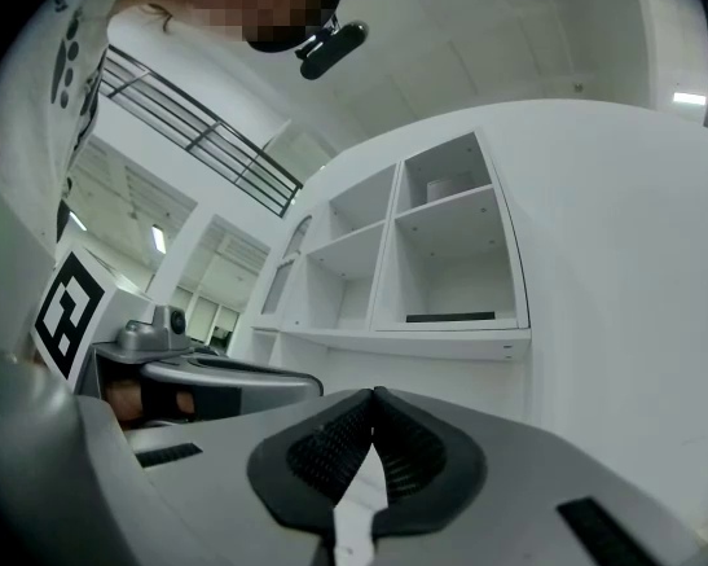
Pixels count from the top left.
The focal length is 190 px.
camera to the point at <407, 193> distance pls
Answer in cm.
65.0 centimetres
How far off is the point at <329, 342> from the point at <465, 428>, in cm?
65.8 centimetres
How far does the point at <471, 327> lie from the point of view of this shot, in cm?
28.2 centimetres
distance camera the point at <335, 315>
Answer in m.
0.935 metres
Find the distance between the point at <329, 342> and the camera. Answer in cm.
68.1 centimetres
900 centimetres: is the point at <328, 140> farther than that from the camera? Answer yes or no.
no
